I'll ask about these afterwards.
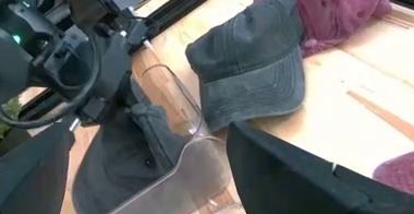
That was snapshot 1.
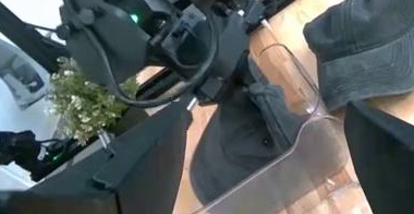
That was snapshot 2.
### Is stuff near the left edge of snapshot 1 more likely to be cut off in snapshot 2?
No.

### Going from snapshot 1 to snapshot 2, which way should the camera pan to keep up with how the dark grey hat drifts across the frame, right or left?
Right.

